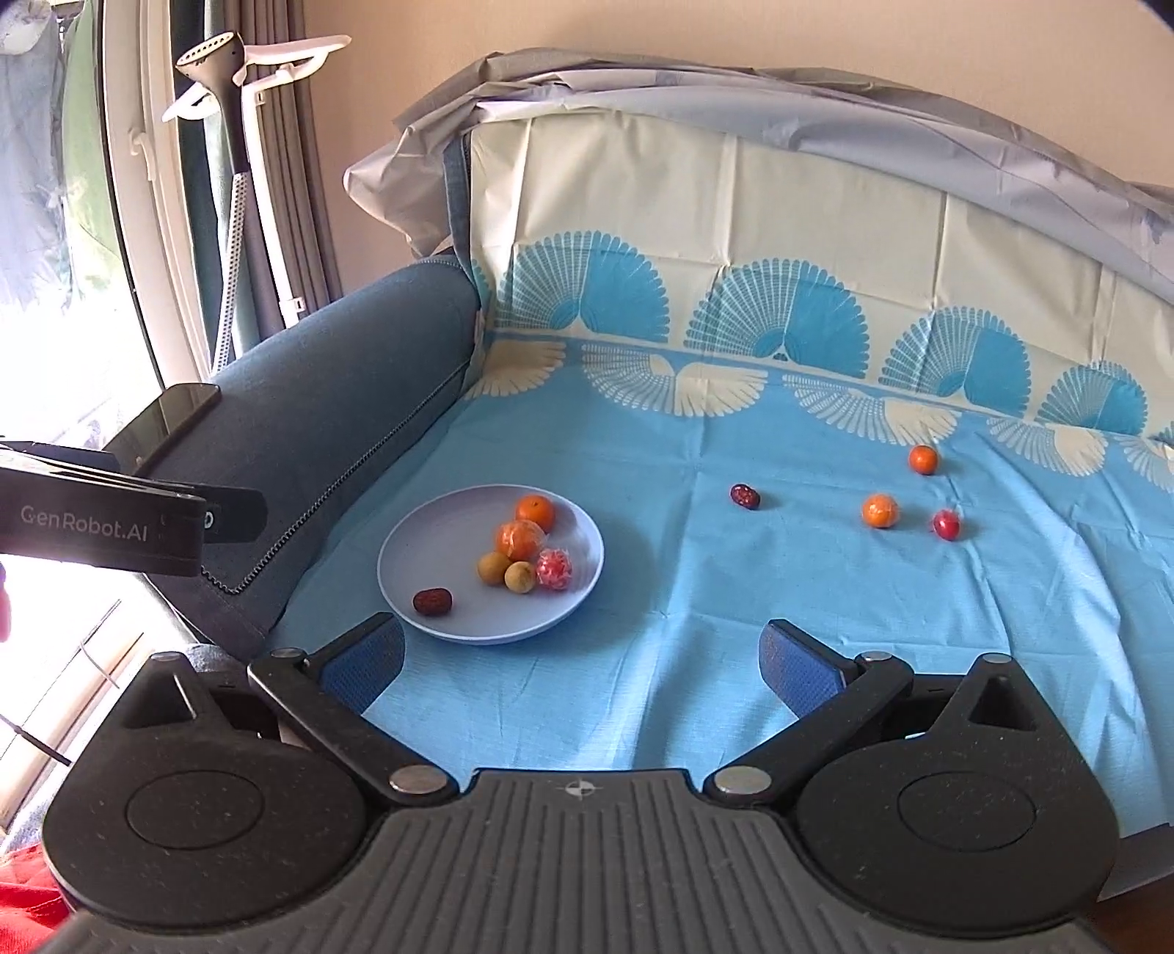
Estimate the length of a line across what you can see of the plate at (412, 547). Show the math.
Actual size: about 20.2 cm
Edges: (376, 577), (604, 551)
Size in pixels = sqrt((604 - 376)^2 + (577 - 551)^2) = 229 px
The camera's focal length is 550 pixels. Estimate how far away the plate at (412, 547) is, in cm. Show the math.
Distance = focal length * actual size / size in pixels = 550 * 20.2 / 229 = 48.5 cm
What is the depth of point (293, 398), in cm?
49.1
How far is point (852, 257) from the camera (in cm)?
67.2
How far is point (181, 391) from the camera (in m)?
0.44
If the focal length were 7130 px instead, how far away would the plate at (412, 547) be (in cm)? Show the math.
Distance = focal length * actual size / size in pixels = 7130 * 20.2 / 229 = 628.9 cm
